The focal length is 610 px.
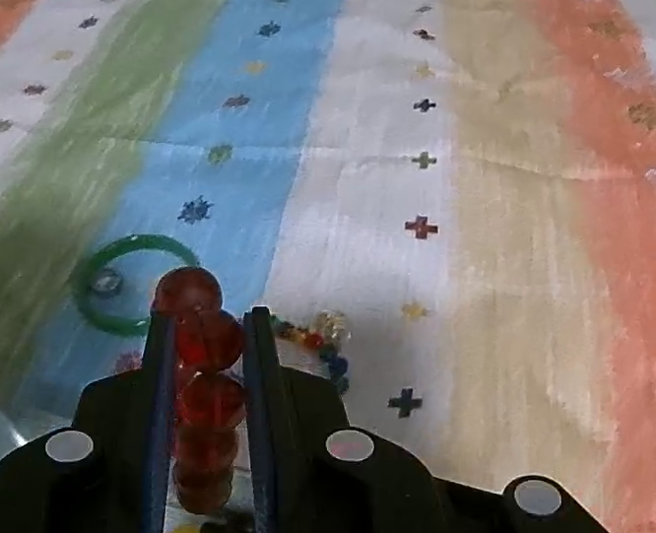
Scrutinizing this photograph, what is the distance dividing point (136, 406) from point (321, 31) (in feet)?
1.598

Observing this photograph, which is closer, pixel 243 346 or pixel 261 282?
pixel 243 346

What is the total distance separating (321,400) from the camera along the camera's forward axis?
99mm

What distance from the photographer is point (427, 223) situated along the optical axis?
0.365 meters

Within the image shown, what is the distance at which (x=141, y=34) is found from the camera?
52.0 centimetres

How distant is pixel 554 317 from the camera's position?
12.65 inches

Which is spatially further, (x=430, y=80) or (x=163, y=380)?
(x=430, y=80)

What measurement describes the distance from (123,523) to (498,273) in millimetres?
300

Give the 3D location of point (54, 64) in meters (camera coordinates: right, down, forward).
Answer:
(-0.248, -0.183, 0.492)

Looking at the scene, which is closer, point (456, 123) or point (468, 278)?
point (468, 278)

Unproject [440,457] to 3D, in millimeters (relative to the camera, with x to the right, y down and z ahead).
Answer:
(55, 90, 273)

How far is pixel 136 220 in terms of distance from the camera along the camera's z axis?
1.223 ft

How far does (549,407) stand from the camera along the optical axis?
289 mm

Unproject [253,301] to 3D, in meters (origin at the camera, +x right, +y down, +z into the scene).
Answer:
(-0.041, 0.020, 0.333)

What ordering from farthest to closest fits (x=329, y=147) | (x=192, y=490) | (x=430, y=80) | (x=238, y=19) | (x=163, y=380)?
(x=238, y=19) → (x=430, y=80) → (x=329, y=147) → (x=192, y=490) → (x=163, y=380)

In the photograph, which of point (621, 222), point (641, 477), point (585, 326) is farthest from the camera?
point (621, 222)

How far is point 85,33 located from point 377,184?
0.346 meters

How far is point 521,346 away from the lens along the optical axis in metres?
0.312

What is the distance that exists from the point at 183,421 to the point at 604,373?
25.3 cm

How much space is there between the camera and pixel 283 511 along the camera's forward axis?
74 millimetres

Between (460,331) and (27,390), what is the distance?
9.09 inches

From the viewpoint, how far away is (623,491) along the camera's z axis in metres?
0.258

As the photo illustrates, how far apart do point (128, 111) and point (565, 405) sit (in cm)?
37.3
